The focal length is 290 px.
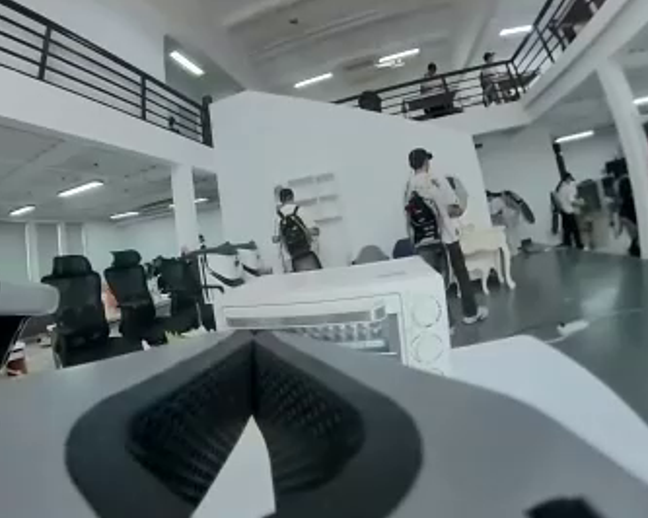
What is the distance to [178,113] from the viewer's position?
12.510 ft

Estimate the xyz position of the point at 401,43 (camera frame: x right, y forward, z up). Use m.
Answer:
(2.410, 6.719, 5.615)

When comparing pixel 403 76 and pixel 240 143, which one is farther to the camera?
pixel 403 76

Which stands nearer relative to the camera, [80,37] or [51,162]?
[80,37]

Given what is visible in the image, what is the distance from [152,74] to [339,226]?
12.118ft

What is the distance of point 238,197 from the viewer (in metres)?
4.336

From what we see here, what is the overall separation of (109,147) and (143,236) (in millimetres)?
3833

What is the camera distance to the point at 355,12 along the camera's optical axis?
17.541ft

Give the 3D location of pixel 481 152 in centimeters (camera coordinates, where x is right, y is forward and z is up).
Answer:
(317.6, 543.0, 191.9)

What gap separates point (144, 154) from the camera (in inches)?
118.08

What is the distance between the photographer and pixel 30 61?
4.771 feet

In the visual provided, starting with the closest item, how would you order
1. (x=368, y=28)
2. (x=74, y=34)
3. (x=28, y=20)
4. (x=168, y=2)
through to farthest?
(x=28, y=20) → (x=74, y=34) → (x=168, y=2) → (x=368, y=28)

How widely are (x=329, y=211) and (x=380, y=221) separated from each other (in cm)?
70.9

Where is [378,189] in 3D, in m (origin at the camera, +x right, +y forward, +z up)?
(0.776, 4.074, 0.935)

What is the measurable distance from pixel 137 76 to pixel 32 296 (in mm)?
4498

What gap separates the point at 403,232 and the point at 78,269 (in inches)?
149.12

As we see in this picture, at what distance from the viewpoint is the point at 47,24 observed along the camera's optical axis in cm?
149.2

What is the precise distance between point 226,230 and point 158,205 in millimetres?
2420

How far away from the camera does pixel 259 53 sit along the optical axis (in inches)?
240.74

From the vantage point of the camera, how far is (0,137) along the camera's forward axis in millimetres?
1794

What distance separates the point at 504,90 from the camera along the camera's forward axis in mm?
4828

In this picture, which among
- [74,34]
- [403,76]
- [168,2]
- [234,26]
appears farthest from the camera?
[403,76]

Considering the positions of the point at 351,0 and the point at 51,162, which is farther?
the point at 351,0
